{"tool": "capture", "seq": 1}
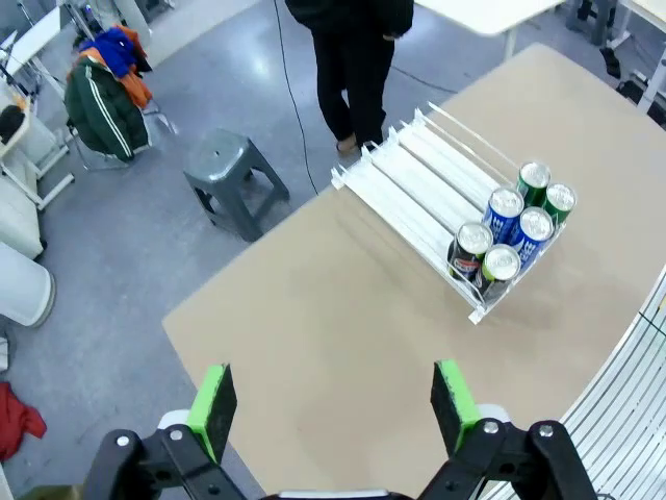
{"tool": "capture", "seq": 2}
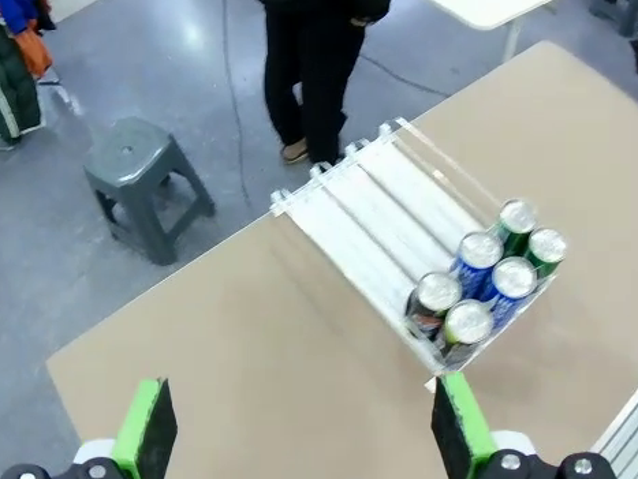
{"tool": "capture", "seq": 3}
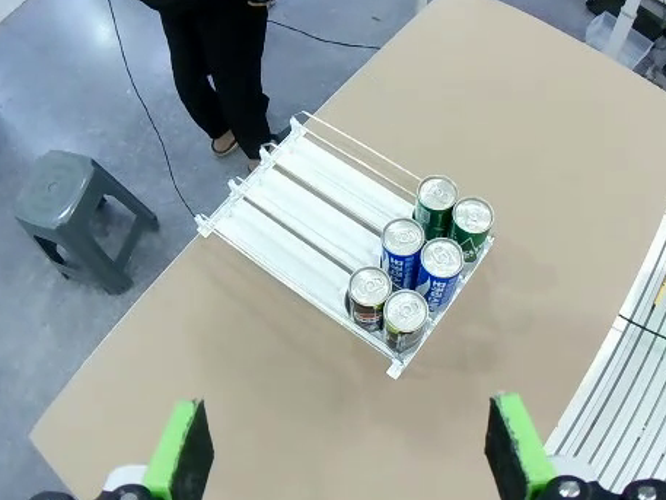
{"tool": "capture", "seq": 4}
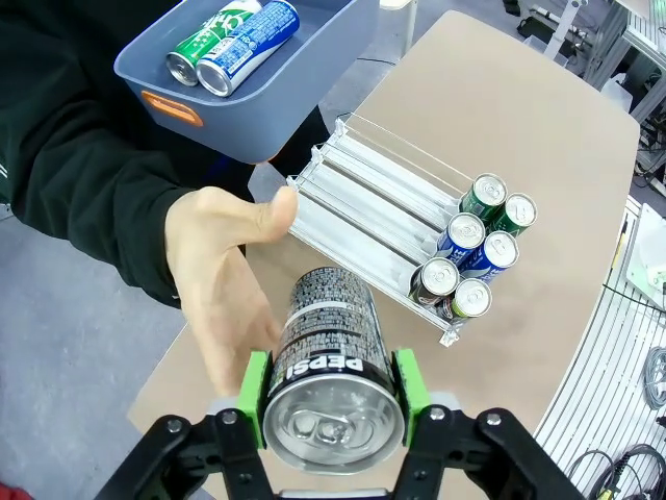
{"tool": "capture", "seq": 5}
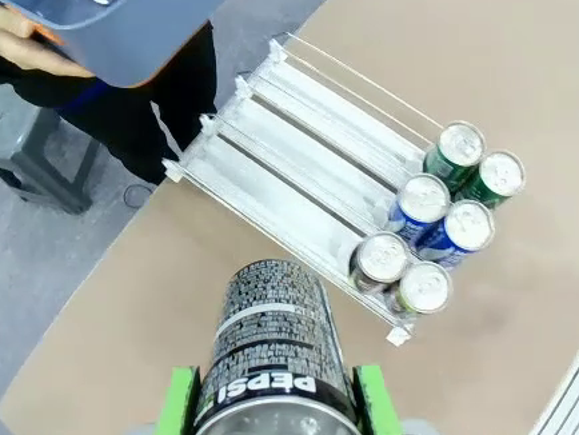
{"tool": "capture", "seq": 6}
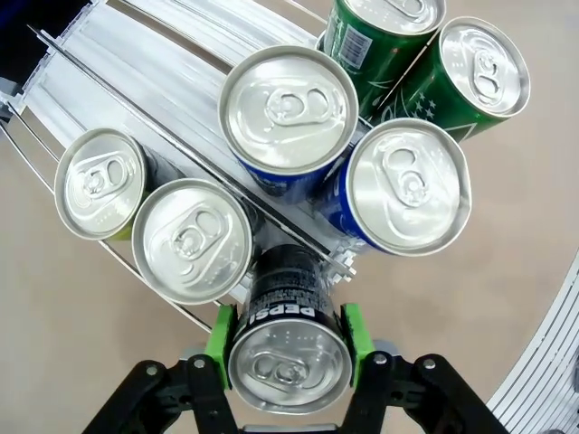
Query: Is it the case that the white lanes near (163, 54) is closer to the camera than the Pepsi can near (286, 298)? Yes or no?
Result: No.
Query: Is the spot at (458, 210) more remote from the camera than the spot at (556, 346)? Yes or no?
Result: No.
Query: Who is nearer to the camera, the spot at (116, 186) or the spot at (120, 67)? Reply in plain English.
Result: It's the spot at (116, 186).
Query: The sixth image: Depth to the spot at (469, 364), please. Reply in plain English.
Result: Roughly 0.8 feet from the viewpoint.
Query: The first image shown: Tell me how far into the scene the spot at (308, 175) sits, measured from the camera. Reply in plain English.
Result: It's 6.2 feet away.
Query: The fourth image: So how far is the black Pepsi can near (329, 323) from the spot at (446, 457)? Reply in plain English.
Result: Roughly 0.2 feet in a straight line.
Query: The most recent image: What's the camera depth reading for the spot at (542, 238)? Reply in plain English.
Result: 0.9 feet.
